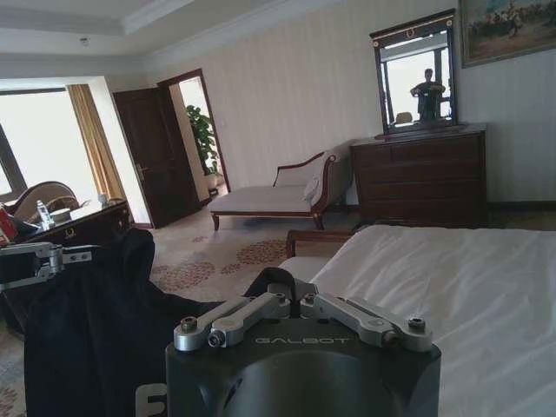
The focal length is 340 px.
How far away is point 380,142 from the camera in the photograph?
125.60 inches

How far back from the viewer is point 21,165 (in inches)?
175.55

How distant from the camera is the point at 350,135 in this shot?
3803 millimetres

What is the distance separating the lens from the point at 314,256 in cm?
206.4

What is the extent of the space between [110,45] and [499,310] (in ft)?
14.85

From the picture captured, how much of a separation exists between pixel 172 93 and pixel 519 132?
435.8cm

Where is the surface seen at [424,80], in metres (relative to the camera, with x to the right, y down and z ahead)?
(1.431, -1.248, 3.203)

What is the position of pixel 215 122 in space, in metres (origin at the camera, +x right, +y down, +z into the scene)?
(-0.803, -1.251, 4.742)

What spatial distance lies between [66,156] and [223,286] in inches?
138.70

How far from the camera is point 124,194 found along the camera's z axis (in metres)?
5.15

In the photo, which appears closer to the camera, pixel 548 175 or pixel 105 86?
pixel 548 175

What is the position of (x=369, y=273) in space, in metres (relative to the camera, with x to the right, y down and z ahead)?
(0.416, 0.267, 1.474)

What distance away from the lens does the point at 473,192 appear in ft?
9.56

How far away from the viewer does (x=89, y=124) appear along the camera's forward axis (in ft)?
16.05

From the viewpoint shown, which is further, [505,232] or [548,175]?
[548,175]

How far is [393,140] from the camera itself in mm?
3176

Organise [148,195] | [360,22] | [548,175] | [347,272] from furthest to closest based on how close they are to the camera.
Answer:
[148,195]
[360,22]
[548,175]
[347,272]

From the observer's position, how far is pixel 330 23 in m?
3.49

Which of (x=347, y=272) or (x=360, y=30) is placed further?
(x=360, y=30)

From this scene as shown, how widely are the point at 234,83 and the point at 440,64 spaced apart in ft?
7.94

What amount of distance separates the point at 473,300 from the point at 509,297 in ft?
0.36

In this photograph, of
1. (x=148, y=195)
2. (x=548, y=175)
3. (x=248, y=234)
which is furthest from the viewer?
(x=148, y=195)

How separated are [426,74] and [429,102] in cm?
26.5
